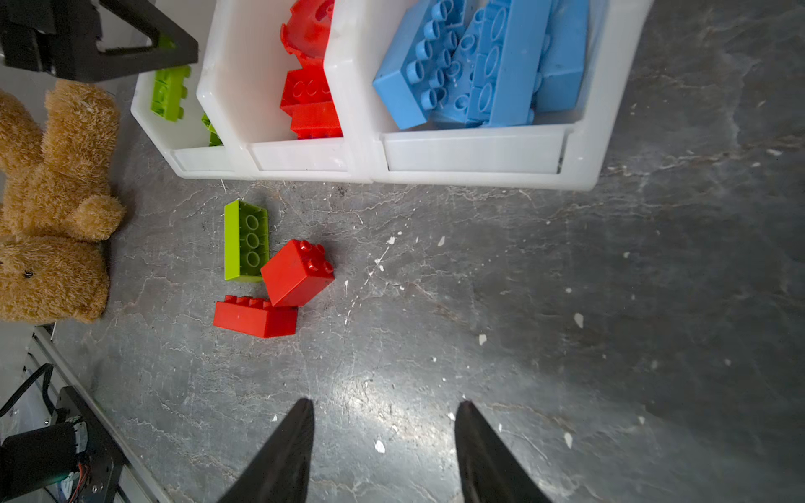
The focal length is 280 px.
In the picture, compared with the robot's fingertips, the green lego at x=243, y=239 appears higher.
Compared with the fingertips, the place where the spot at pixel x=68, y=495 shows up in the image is lower.
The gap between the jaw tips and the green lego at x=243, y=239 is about 8in.
